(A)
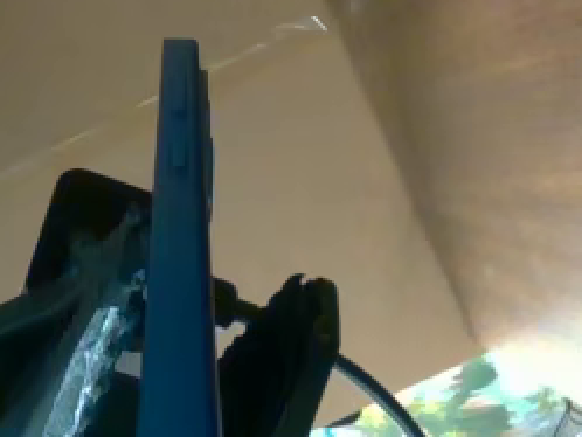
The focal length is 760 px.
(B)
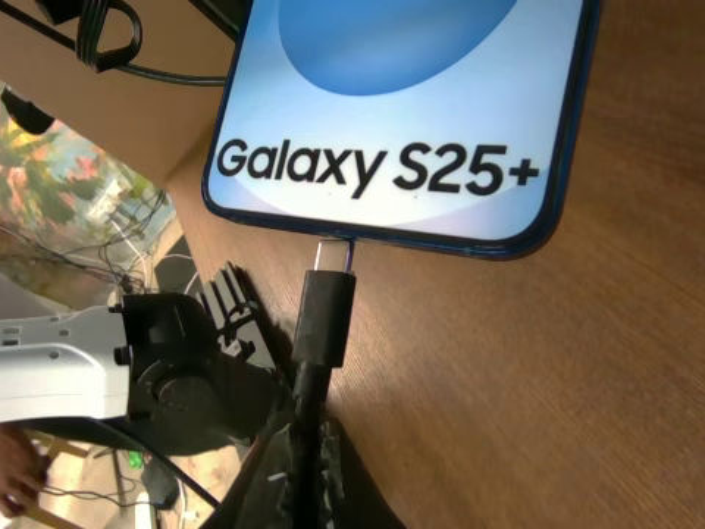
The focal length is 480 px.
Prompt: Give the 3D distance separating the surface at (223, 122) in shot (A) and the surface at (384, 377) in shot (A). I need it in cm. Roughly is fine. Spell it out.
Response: thirty-three centimetres

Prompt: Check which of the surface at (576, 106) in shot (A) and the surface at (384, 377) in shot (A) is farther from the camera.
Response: the surface at (384, 377) in shot (A)

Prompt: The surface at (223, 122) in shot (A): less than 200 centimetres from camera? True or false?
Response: true

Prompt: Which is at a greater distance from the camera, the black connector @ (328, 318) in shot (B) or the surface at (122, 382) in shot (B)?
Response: the surface at (122, 382) in shot (B)

